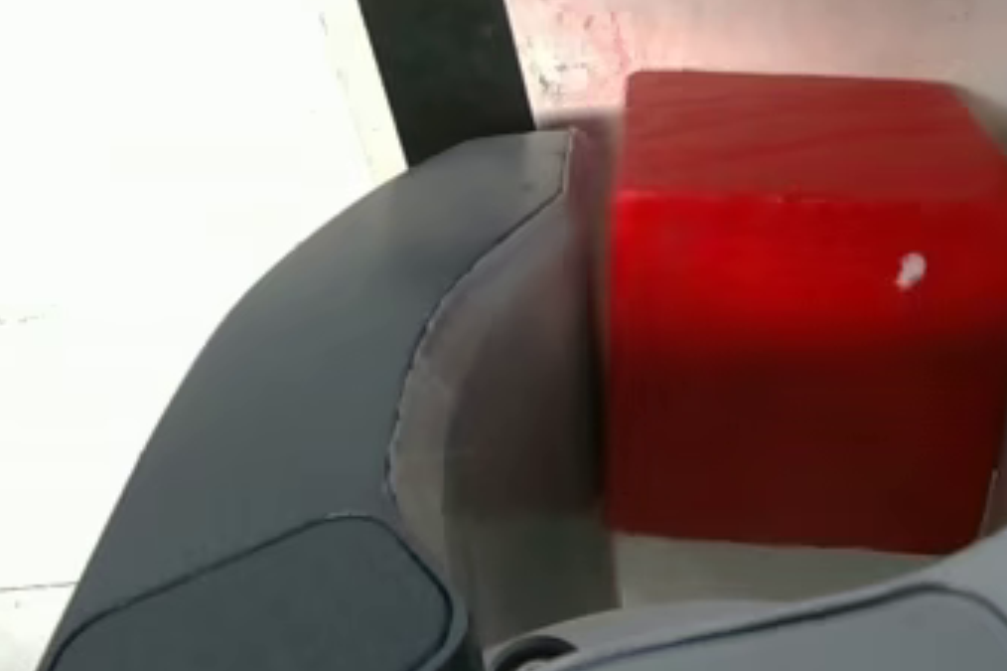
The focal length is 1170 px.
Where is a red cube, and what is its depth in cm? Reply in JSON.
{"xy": [808, 308], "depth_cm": 10.9}
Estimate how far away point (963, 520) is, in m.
0.12
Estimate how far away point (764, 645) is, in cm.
6.1
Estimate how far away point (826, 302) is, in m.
0.11
